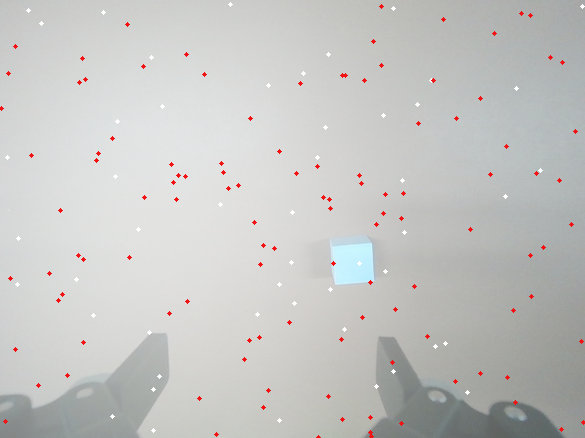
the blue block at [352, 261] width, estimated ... 6.5 centimetres
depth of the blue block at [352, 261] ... 54.2 centimetres
